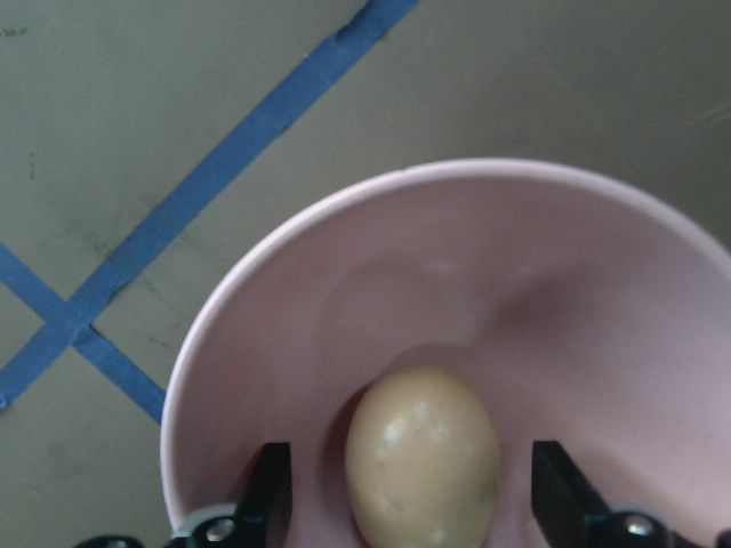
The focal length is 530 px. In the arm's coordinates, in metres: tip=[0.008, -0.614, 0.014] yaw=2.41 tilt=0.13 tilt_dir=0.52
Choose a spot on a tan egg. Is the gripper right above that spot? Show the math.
Tan egg: at (423, 457)
Where the gripper would land: (409, 465)
Error right in the picture ≈ 0.002 m
Error up in the picture ≈ 0.019 m
Picture right, in the arm's axes = (cos(yaw), sin(yaw)) = (cos(2.41), sin(2.41)) = (-0.744, 0.668)
Picture up, in the arm's axes = (-sin(yaw), cos(yaw)) = (-0.668, -0.744)
Move = error right × picture right + error up × picture up = 0.002 × (-0.744, 0.668) + 0.019 × (-0.668, -0.744) = (-0.014, -0.013) m
Goal = tip + move = (0.008, -0.614) + (-0.014, -0.013) = (-0.006, -0.627) m
Length of the move = √((-0.014)² + (-0.013)²) = 0.019 m
Lined up (within 0.02 m)? 0.019 < 0.02, so yes
